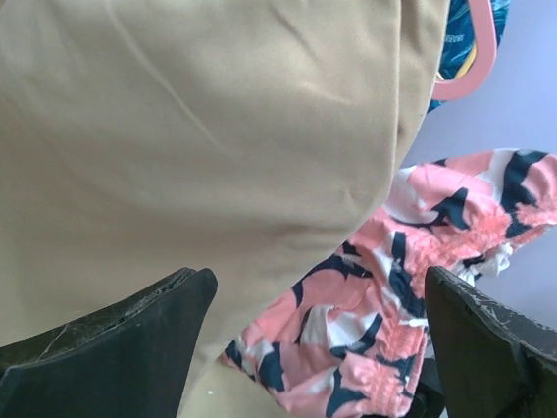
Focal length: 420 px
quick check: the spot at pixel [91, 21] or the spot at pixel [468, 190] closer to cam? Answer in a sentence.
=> The spot at pixel [91, 21] is in front.
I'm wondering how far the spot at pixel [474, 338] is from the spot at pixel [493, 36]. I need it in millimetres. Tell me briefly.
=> 295 millimetres or so.
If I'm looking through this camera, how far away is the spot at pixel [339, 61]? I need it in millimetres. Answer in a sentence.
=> It's about 139 millimetres away.
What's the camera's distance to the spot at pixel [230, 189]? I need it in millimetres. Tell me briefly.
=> Maybe 185 millimetres.
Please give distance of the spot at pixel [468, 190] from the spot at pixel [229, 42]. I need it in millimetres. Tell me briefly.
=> Close to 287 millimetres.
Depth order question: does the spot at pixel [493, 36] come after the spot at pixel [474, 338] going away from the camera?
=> yes
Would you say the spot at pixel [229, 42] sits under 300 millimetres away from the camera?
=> yes
